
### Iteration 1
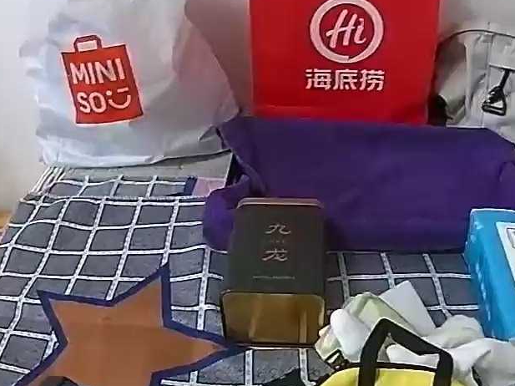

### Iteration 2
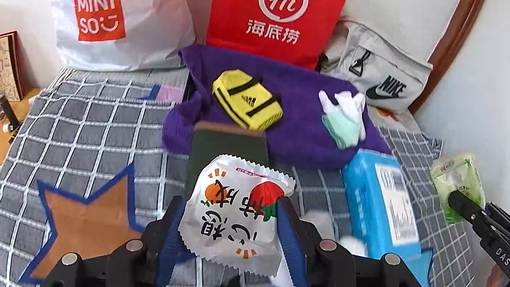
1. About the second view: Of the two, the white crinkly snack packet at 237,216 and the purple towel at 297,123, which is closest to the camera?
white crinkly snack packet
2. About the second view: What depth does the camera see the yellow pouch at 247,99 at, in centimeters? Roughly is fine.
33
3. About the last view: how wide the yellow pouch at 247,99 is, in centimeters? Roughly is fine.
11
